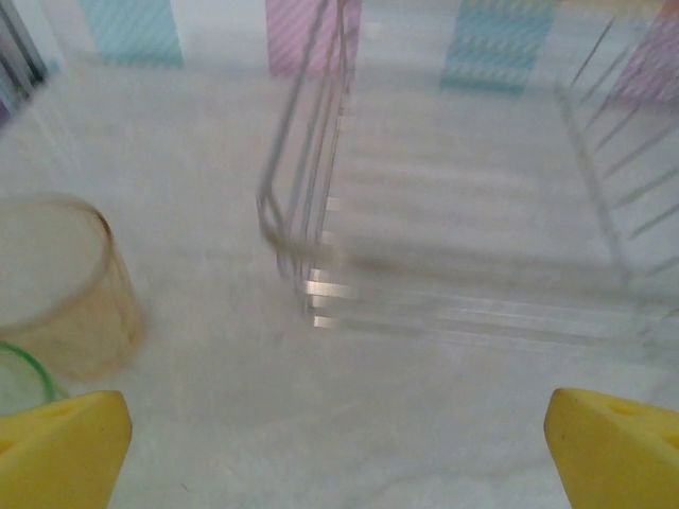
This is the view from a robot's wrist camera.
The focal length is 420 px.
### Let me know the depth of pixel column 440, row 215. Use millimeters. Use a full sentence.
The distance from the camera to pixel column 440, row 215 is 313 mm.

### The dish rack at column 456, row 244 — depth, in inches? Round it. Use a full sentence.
From where the picture was taken, the dish rack at column 456, row 244 is about 12 in away.

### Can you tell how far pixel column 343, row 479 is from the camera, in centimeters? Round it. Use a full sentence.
In this image, the depth of pixel column 343, row 479 is roughly 20 cm.

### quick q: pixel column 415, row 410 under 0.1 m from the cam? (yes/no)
No

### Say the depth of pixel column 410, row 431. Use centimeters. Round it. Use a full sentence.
Pixel column 410, row 431 lies at roughly 22 cm from the camera.

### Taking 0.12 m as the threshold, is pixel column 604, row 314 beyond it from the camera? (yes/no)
Yes

